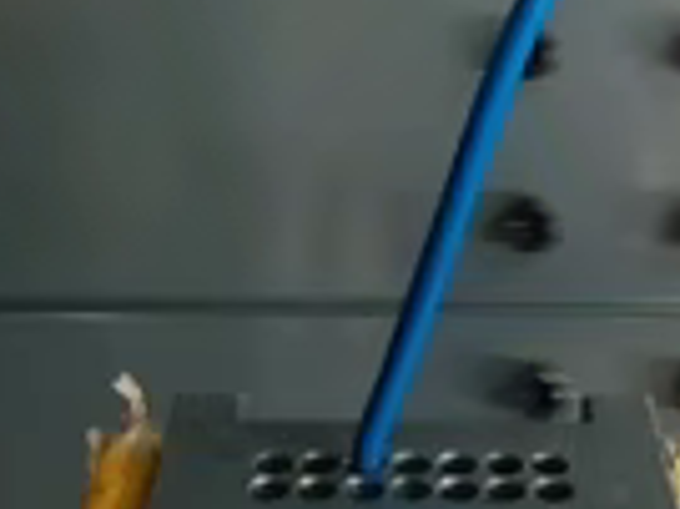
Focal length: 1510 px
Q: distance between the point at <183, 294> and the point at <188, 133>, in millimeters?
roughly 30 mm
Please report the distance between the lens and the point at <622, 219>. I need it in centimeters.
That's 26.2 cm.
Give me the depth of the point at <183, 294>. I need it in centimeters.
I'd say 27.7 cm.
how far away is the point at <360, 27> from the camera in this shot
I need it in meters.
About 0.263 m from the camera.
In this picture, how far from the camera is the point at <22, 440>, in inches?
Depth: 11.3 in.
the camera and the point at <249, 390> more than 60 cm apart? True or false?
False.
